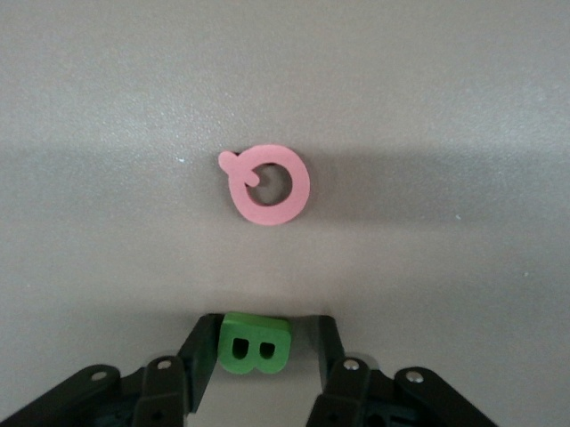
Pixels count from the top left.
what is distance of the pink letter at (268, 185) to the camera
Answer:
The pink letter at (268, 185) sits about 14.6 centimeters away.
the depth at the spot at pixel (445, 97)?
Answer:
The camera is 13.9 centimeters from the spot at pixel (445, 97).
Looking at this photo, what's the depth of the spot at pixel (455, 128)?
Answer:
It's 14.1 centimeters away.
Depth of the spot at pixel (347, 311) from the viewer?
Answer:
It's roughly 15.5 centimeters from the lens.
